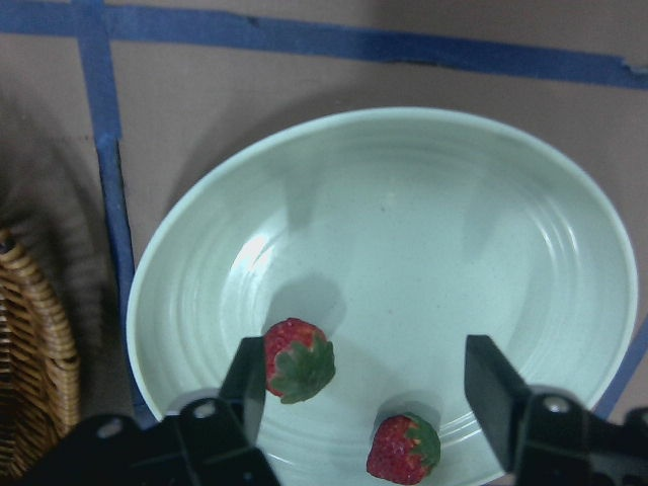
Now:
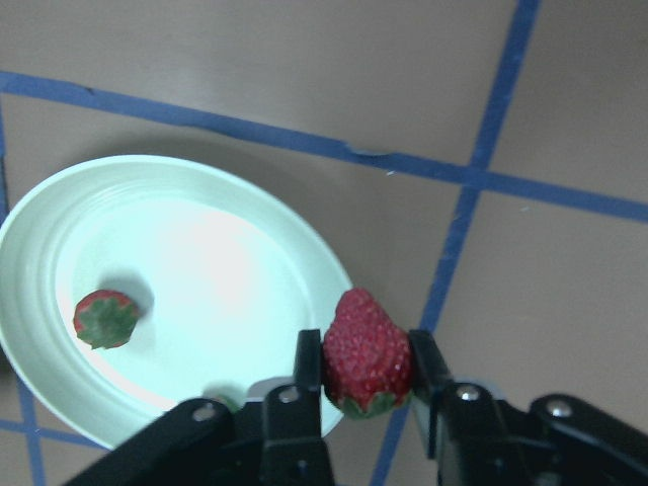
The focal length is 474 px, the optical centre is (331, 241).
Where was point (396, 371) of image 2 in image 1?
out of view
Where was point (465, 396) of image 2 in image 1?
on the gripper
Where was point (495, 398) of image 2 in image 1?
on the gripper
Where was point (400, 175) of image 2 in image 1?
out of view
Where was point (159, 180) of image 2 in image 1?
[377, 145]
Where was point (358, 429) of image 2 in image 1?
hidden
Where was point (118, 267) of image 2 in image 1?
[292, 274]
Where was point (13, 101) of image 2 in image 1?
[133, 54]
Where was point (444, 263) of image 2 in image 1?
out of view
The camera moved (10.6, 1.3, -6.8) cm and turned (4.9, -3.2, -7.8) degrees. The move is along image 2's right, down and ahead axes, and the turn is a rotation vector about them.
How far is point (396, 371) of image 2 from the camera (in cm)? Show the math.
In image 1: out of view, so can't triangulate
Estimated depth ≈ 13.7 cm
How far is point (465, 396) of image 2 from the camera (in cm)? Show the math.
In image 1: it moves with the camera, so can't triangulate
Estimated depth ≈ 11.0 cm
